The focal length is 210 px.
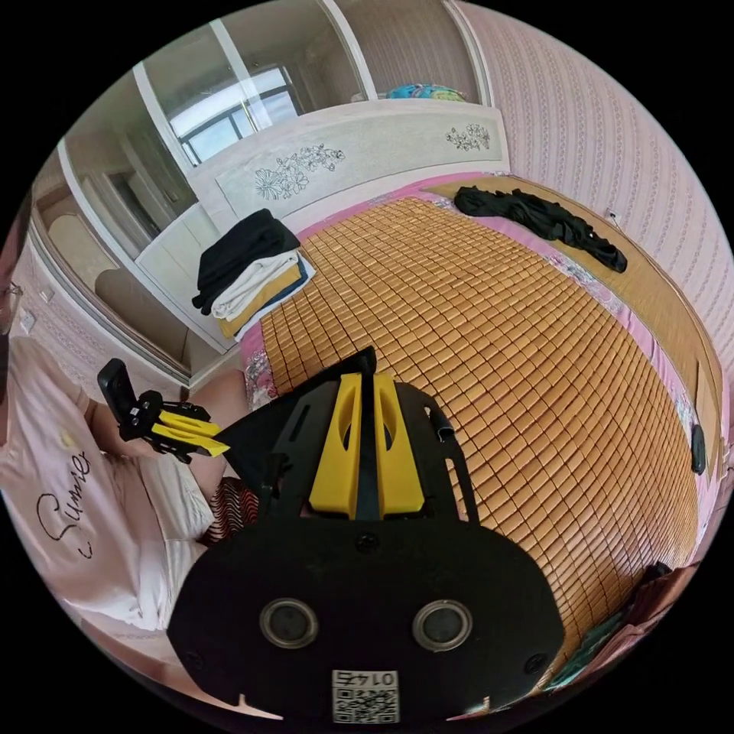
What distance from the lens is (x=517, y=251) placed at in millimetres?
502

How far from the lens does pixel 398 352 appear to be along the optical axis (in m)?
0.44

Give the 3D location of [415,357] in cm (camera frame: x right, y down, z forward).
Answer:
(9.3, -3.3, 42.4)

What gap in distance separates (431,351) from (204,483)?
589 millimetres

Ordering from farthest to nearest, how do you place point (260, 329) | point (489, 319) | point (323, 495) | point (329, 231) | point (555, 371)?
1. point (329, 231)
2. point (260, 329)
3. point (489, 319)
4. point (555, 371)
5. point (323, 495)

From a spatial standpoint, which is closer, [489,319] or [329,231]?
[489,319]

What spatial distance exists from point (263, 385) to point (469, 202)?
3.227 ft

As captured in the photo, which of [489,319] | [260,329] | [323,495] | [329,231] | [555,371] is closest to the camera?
[323,495]

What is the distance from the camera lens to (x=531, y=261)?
472mm

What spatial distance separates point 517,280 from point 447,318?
247mm

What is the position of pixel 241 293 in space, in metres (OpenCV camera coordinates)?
(-0.354, -0.224, 0.511)

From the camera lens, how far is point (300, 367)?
481 millimetres

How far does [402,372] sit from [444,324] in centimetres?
14.6

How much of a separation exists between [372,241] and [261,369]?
56.4cm

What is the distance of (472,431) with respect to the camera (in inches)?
13.16

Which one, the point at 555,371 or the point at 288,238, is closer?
the point at 555,371

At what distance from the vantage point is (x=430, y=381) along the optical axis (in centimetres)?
39.1

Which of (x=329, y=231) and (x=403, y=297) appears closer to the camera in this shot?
(x=403, y=297)

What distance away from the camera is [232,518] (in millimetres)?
431

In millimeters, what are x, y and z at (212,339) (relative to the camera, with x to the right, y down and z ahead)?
(-1113, -247, 1268)

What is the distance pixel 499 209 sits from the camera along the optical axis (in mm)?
594

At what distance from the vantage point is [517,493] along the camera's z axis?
0.27m

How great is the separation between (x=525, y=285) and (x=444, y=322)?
0.27 metres
